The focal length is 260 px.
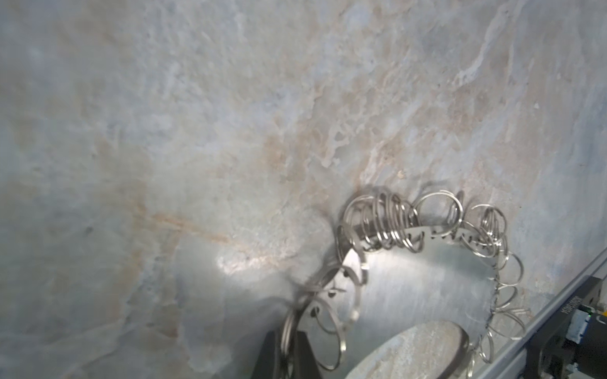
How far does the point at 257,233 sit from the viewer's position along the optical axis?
0.291ft

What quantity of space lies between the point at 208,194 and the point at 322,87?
5.5 centimetres

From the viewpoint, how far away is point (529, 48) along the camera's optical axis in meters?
0.18

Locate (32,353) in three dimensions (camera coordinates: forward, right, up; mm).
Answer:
(59, -67, -38)

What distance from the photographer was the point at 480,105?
0.524 feet

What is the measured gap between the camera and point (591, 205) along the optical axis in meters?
0.32

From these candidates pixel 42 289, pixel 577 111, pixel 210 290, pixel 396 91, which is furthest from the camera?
pixel 577 111

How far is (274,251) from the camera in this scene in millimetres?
93

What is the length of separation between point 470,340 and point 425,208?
4.49 inches

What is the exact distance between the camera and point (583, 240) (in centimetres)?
31.7

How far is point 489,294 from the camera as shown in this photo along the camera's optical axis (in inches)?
7.58

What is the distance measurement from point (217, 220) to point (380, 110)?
0.08 metres

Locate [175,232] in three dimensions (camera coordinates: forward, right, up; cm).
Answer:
(7.4, -3.8, -1.2)

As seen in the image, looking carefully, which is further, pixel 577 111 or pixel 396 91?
pixel 577 111

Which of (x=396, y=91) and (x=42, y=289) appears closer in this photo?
(x=42, y=289)

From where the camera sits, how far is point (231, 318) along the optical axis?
8.7 centimetres

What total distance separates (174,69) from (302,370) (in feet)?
0.28
